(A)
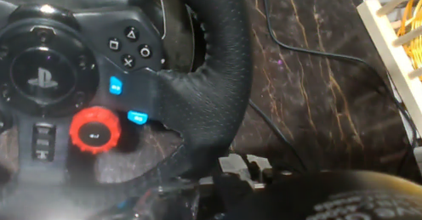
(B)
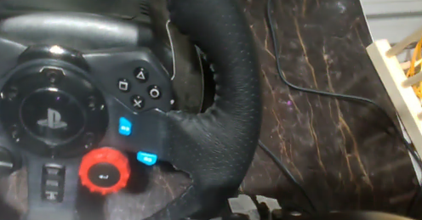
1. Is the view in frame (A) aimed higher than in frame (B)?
no
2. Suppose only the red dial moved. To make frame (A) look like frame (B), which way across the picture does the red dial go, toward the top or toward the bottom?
toward the bottom
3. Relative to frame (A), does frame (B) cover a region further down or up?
up
